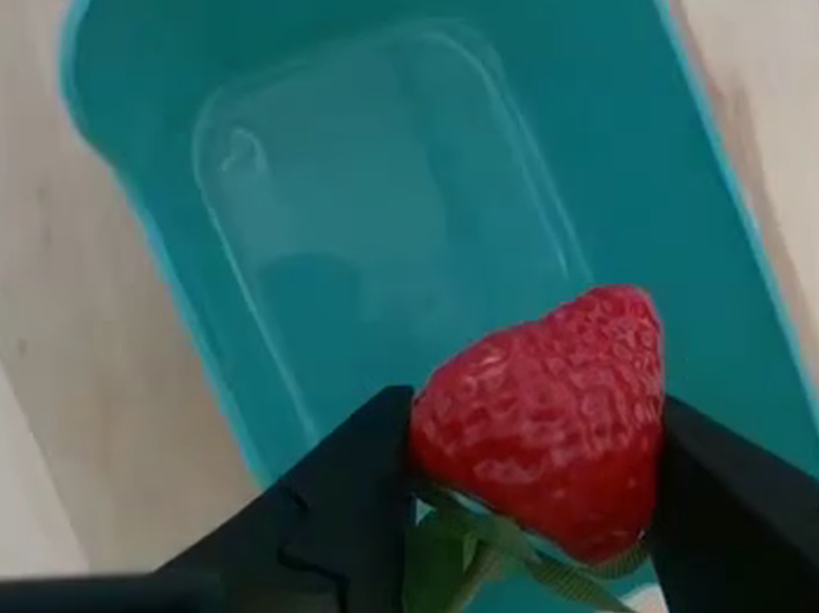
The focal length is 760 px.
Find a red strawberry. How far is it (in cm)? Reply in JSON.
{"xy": [539, 408], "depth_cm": 8.3}
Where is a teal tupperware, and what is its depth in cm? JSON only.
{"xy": [398, 125], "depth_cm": 18.8}
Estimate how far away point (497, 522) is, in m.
0.084
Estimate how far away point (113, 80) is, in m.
0.134
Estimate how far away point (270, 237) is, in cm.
17.9
